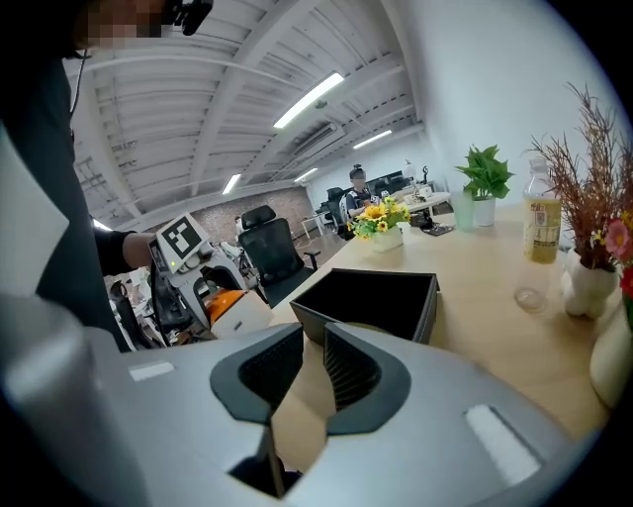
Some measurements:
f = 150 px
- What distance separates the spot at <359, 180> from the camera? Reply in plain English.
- It's 1.85m away.
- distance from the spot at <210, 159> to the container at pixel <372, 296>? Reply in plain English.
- They're about 4.04m apart.
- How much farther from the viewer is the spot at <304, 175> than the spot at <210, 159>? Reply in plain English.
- Around 2.21m deeper.
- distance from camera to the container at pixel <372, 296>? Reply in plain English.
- Somewhere near 0.26m.
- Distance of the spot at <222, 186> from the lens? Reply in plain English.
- Maybe 4.07m.
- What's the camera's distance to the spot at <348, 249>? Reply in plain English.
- Approximately 0.72m.
